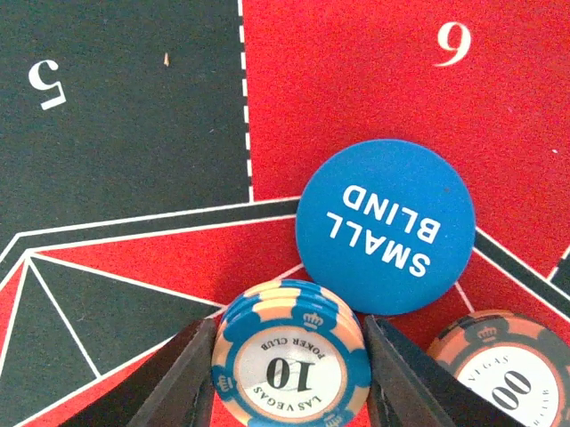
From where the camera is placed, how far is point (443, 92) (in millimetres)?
97

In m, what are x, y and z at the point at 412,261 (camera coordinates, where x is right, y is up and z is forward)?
(0.035, -0.013, 0.094)

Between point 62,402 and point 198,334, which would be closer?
point 198,334

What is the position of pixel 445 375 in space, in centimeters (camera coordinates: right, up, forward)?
(2.9, -2.9, 6.1)

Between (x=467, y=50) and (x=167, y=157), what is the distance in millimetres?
90

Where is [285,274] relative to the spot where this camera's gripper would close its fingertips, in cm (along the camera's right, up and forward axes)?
(-0.1, 1.7, 0.4)

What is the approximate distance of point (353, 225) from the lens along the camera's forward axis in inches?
3.72

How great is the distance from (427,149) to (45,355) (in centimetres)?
12.4

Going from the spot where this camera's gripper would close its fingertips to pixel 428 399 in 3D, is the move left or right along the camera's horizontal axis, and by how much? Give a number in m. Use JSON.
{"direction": "right", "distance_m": 0.021}

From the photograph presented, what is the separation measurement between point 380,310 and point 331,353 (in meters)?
0.021

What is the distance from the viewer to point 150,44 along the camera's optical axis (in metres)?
0.098

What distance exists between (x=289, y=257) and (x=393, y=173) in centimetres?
3.7

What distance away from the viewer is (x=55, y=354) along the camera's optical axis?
10.0cm

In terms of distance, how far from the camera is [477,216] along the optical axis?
0.319 feet

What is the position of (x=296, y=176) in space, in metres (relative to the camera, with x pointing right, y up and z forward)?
(0.004, 0.010, 0.098)

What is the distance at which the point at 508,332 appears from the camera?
0.279 ft

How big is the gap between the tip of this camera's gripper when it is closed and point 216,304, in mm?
23

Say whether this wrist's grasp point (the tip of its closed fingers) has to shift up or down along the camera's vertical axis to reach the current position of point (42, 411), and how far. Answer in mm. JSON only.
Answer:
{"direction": "down", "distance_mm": 24}

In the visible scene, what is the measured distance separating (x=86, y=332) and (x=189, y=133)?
0.065 metres

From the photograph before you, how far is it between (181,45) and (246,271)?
2.64 inches

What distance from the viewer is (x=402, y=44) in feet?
0.319

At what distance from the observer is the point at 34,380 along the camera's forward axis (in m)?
0.101

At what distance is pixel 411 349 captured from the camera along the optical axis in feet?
0.233
